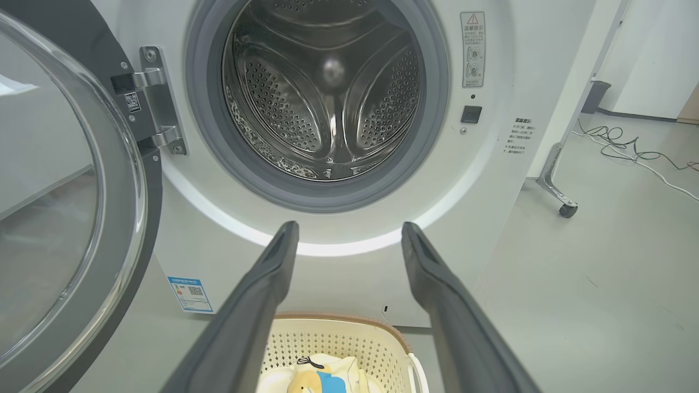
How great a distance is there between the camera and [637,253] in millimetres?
827

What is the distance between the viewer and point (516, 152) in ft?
1.15

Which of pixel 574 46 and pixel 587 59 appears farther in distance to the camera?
pixel 587 59

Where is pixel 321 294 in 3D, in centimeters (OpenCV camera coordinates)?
(-4.8, 20.2, 51.6)

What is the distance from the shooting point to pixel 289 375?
0.48 metres

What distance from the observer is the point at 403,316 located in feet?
1.78

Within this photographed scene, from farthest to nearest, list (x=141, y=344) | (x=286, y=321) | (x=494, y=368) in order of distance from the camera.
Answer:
(x=141, y=344)
(x=286, y=321)
(x=494, y=368)

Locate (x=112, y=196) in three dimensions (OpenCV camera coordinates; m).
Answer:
(-0.238, 0.007, 0.267)

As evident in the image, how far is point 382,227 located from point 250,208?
0.22 m

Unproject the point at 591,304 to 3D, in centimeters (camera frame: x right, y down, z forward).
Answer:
(62.7, 29.5, 66.0)

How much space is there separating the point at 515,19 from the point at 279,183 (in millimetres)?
361

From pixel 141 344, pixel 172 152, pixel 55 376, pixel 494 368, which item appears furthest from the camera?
pixel 141 344

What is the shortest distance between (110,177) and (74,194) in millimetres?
31

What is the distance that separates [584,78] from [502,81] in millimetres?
931

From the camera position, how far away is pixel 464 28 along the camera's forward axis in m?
0.29

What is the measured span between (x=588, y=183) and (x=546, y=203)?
391mm

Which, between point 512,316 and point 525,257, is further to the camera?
point 525,257

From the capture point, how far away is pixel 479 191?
0.38 m

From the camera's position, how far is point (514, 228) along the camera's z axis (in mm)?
920

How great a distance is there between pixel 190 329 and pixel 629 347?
964 millimetres

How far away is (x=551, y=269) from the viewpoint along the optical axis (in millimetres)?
762

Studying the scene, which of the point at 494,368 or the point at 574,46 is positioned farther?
the point at 574,46

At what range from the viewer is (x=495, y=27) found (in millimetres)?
287
